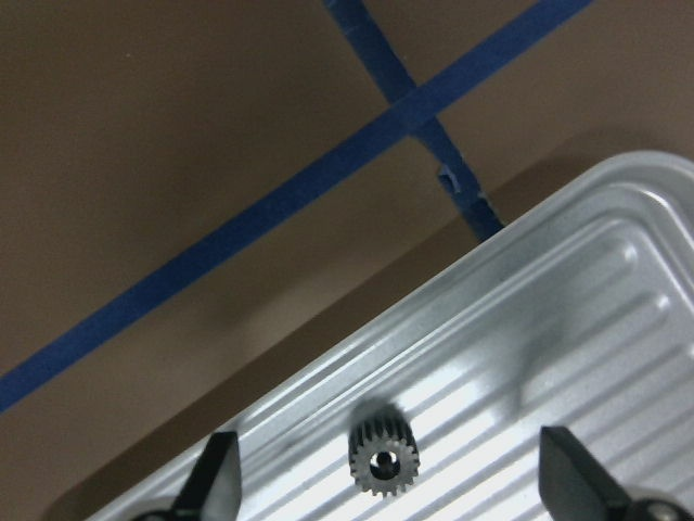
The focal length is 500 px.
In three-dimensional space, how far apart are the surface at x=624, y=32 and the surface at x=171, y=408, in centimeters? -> Just about 18.6 cm.
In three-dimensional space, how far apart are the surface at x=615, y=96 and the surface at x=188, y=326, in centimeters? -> Just about 15.3 cm.
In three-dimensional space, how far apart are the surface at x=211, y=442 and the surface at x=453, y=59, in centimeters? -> Just about 13.3 cm.
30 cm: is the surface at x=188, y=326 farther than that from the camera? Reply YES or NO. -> NO
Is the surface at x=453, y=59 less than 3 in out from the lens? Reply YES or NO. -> NO
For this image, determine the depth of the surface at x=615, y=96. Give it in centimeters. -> Roughly 15.5 cm.
